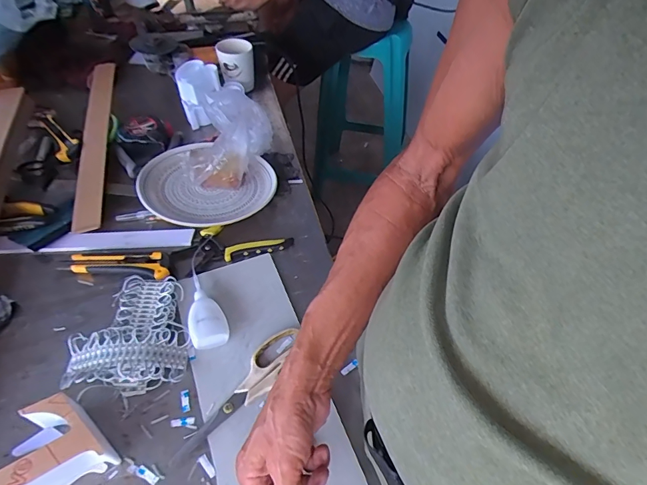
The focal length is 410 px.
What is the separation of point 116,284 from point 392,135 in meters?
1.28

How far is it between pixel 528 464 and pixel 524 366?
0.05 meters

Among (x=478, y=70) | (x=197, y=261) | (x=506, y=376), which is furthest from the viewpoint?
(x=197, y=261)

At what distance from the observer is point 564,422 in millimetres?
207

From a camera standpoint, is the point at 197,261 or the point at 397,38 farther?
the point at 397,38

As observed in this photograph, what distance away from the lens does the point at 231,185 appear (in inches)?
27.01

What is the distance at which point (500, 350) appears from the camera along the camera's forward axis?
0.777ft

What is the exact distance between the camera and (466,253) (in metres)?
0.28

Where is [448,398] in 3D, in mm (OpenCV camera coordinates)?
(75, 92, 234)

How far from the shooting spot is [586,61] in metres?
0.17

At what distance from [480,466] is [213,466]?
1.023 ft

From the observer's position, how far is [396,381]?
0.28 metres

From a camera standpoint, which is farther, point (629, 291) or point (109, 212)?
point (109, 212)

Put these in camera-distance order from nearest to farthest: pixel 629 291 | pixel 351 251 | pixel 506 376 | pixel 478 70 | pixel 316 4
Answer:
pixel 629 291 < pixel 506 376 < pixel 478 70 < pixel 351 251 < pixel 316 4

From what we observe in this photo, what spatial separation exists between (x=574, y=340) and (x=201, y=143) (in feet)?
2.25

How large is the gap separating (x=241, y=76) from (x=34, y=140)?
39.3cm

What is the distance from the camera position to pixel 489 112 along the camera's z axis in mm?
300

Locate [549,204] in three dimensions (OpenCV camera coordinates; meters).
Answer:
(0.116, -0.020, 0.197)

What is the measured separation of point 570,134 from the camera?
18.3 centimetres

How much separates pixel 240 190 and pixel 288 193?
0.257 ft

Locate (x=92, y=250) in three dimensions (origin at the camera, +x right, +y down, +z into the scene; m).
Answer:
(-0.329, 0.011, 0.623)

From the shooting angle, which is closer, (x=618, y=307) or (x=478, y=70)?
(x=618, y=307)

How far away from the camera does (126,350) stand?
49.3 cm
